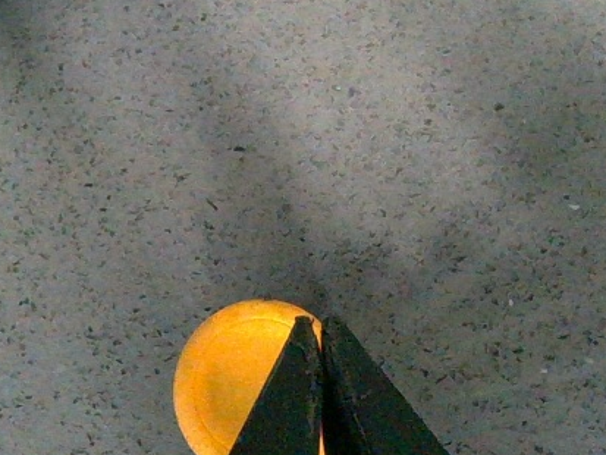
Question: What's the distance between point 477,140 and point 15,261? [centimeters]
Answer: Around 17.3 centimeters, point to point.

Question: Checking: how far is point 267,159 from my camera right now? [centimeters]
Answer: Its depth is about 21.7 centimeters.

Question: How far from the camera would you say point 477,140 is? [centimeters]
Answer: Roughly 21.5 centimeters from the viewpoint.

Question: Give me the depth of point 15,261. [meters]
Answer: I'd estimate 0.206 meters.

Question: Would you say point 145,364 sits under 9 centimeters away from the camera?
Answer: No

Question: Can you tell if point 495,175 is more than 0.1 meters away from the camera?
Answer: Yes

